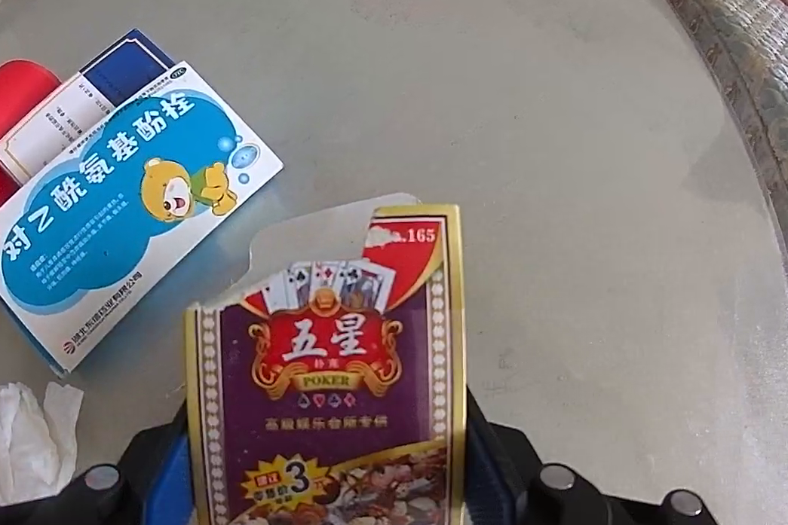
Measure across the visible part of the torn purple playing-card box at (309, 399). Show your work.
Real size ≈ 5.7 cm
Edge pixels: (188, 405), (464, 393)
Size in pixels = √((464 - 188)² + (405 - 393)²) = 276 px
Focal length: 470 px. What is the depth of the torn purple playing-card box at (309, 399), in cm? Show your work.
Depth = focal length · real size / size in pixels = 470 · 5.7 / 276 = 9.7 cm
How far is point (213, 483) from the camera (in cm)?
8.9
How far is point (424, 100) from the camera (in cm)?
20.5
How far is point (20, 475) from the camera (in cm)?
10.2
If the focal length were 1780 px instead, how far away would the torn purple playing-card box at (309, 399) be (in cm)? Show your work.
Depth = focal length · real size / size in pixels = 1780 · 5.7 / 276 = 36.8 cm
